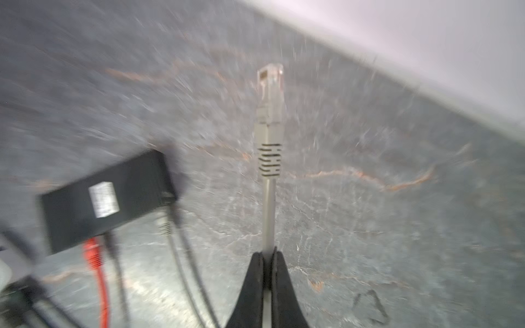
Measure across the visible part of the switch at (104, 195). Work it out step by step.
True span ≈ 6.9 cm
Endpoints: (95, 173), (117, 226)
Span in pixels = √((117 − 95)² + (226 − 173)²) = 57 px
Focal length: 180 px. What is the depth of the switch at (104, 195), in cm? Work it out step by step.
Distance from the camera = focal length × true span ÷ span in pixels = 180 × 6.9 ÷ 57 = 21.8 cm
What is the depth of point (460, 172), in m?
0.276
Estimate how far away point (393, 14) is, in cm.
24.1
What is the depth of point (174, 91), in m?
0.278
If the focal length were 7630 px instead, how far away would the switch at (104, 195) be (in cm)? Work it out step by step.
Distance from the camera = focal length × true span ÷ span in pixels = 7630 × 6.9 ÷ 57 = 923.6 cm
